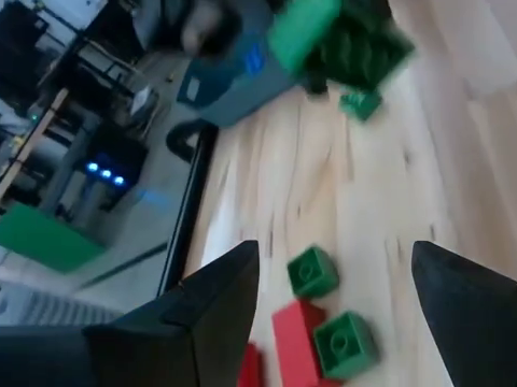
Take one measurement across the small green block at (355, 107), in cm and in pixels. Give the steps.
Physical size ≈ 4.1 cm
Opposite edges: (339, 108), (379, 106)
Apparent size = √((379 - 339)² + (108 - 106)²) = 40 px
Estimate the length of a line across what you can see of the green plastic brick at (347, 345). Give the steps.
Physical size ≈ 3.7 cm
Opposite edges: (319, 357), (370, 336)
Apparent size = √((370 - 319)² + (357 - 336)²) = 55 px
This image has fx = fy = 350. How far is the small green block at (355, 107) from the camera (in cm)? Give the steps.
Distance = focal length · physical size / apparent size = 350 · 4.1 / 40 = 35.9 cm
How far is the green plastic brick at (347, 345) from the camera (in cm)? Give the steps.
Distance = focal length · physical size / apparent size = 350 · 3.7 / 55 = 23.5 cm
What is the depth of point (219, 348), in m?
0.07
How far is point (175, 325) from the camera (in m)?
0.06
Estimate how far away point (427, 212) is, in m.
0.26
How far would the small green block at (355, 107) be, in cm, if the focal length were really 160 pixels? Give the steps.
Distance = focal length · physical size / apparent size = 160 · 4.1 / 40 = 16.4 cm
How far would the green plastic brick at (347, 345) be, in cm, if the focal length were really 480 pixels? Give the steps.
Distance = focal length · physical size / apparent size = 480 · 3.7 / 55 = 32.3 cm
